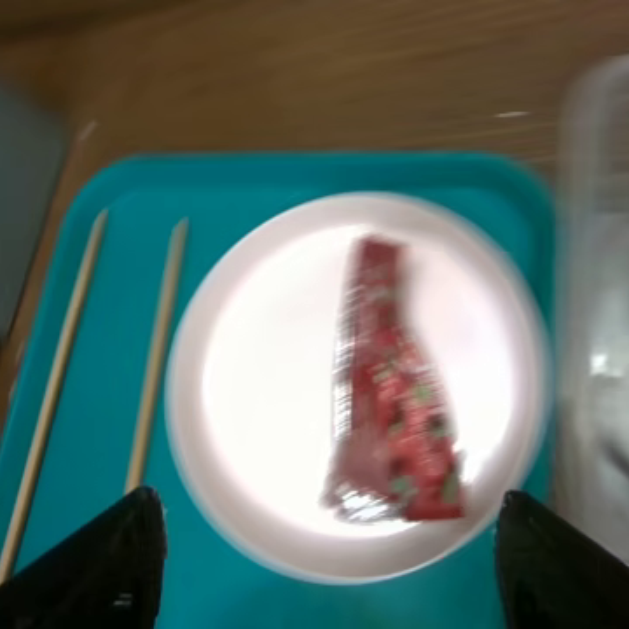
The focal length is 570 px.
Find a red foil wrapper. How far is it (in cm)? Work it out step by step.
Location: (395, 463)
Edges: (395, 243), (395, 518)
Apparent size = 518 − 243 = 275 px
Physical size ≈ 12.8 cm
Depth = focal length × physical size / apparent size = 570 × 12.8 / 275 = 26.5 cm
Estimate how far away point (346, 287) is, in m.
0.298
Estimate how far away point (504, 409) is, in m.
0.250
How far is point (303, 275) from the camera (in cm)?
30.5
